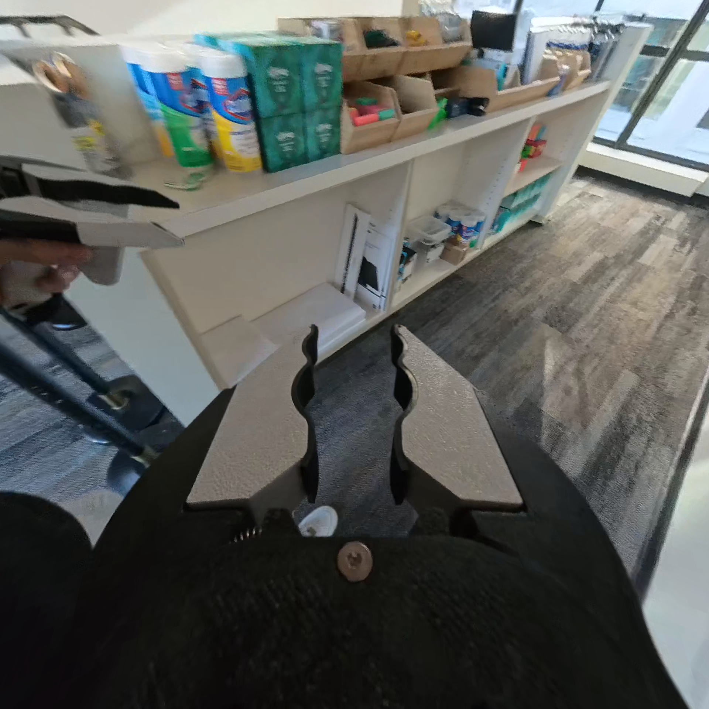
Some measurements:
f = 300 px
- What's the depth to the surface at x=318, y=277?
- It's about 56.7 in away.
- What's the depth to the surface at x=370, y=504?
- It's about 42.2 in away.
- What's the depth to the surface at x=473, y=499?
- It's about 2.5 in away.
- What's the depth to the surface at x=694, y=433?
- It's about 48.7 in away.
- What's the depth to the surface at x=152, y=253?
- It's about 24.4 in away.
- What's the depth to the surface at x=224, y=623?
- It's about 1.7 in away.
